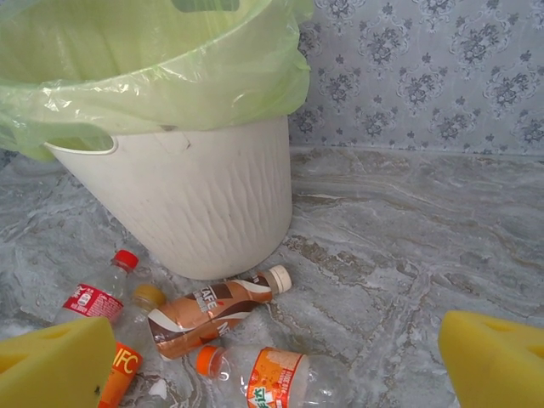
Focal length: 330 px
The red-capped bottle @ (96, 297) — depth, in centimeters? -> About 38.3 cm.
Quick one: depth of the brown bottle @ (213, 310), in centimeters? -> Looks like 35.5 cm.
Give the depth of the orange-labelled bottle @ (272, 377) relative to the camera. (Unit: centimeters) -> Somewhere near 30.4 cm.
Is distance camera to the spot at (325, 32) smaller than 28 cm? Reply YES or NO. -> NO
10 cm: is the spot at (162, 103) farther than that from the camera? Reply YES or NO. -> YES
